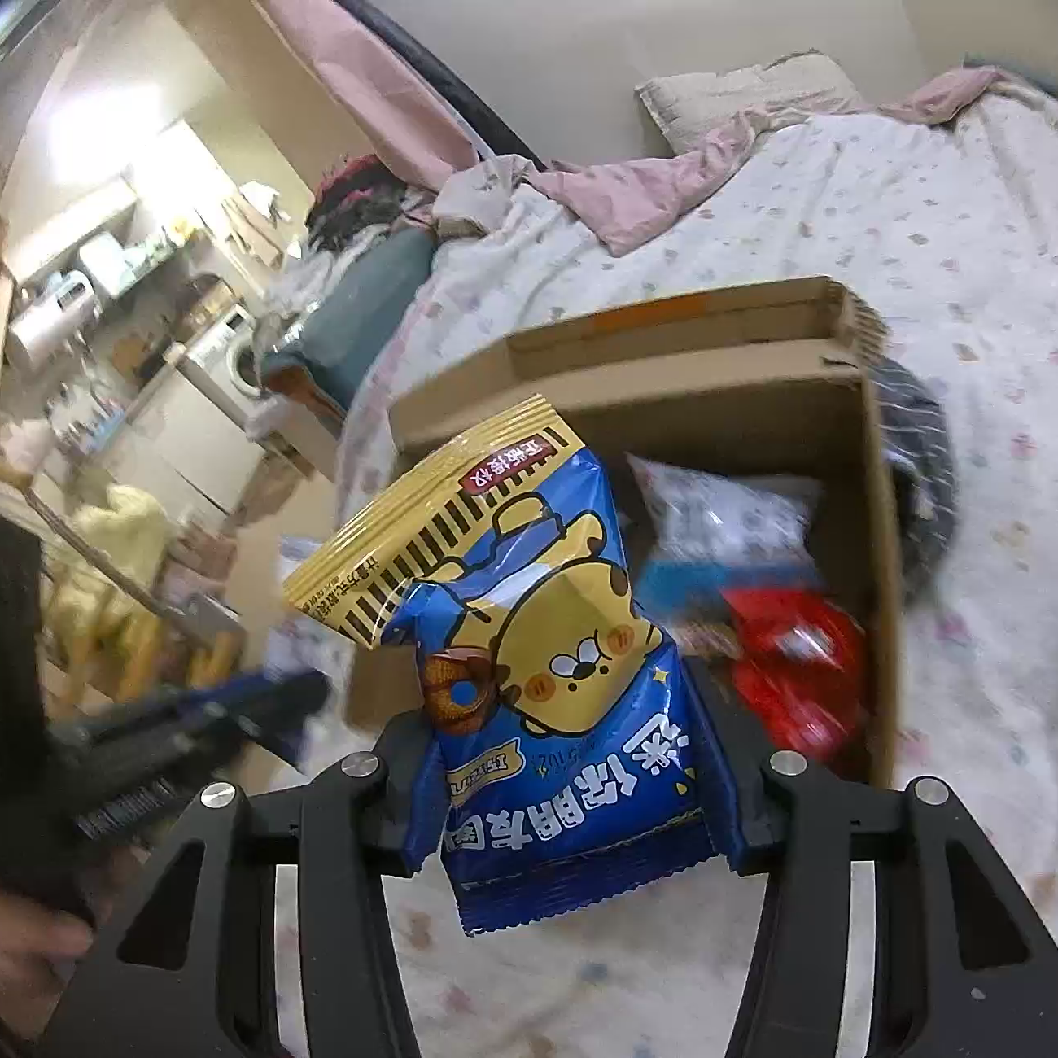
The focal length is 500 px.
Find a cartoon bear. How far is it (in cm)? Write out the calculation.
Location: (564, 640)
Opposite edges: (442, 673), (625, 573)
Size in the image = sqrt((625 - 442)^2 + (673 - 573)^2) = 209 px
Real size ≈ 4.2 cm
Depth = focal length * real size / size in the image = 500 * 4.2 / 209 = 10.0 cm
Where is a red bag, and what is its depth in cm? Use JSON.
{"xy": [799, 674], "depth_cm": 18.5}
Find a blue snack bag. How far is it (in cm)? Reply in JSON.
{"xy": [555, 696], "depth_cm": 9.9}
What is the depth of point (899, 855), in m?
0.057
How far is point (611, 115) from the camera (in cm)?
106.3
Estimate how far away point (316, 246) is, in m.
0.751
